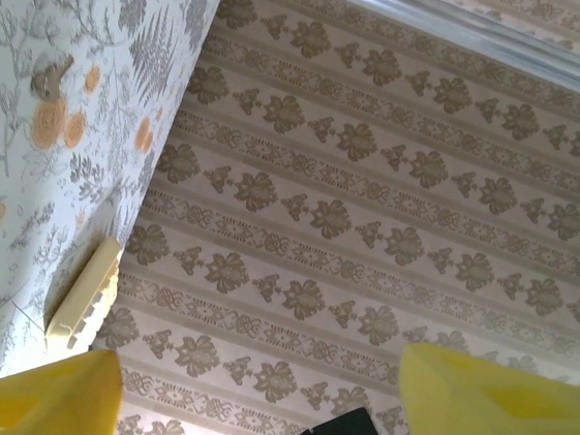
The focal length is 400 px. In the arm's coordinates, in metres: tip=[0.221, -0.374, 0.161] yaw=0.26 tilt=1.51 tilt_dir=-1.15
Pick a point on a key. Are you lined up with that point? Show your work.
Key: pixel (46, 83)
Spot straight below the gripper: left of the picture
Gap right in the picture ≈ 0.026 m
Gap up in the picture ≈ -0.165 m
Picture right, in the arm's axes = (cos(yaw), sin(yaw)) = (cos(0.26), sin(0.26)) = (0.966, 0.257)
Picture up, in the arm's axes = (-sin(yaw), cos(yaw)) = (-0.257, 0.966)
Move = gap right × picture right + gap up × picture up = 0.026 × (0.966, 0.257) + (-0.165) × (-0.257, 0.966) = (0.068, -0.153) m
Goal = tip + move = (0.221, -0.374) + (0.068, -0.153) = (0.289, -0.527) m
Distance to move = √(0.068² + (-0.153)²) = 0.167 m
Lined up (within 0.02 m)? 0.167 ≥ 0.02, so no
